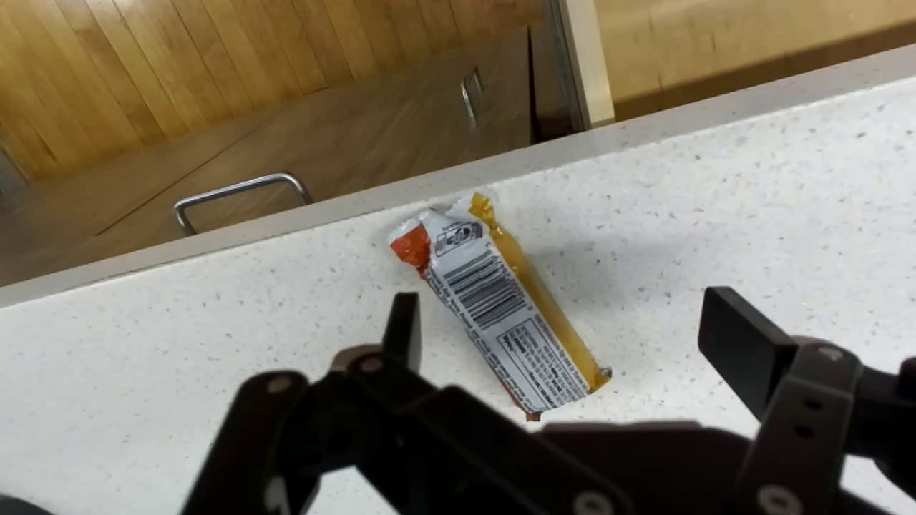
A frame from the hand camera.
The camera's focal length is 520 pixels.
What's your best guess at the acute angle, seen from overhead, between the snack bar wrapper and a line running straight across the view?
Around 57°.
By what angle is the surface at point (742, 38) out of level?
Around 1°.
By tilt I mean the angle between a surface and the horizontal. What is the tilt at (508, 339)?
Around 12°.
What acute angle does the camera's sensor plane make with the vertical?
Around 59°.
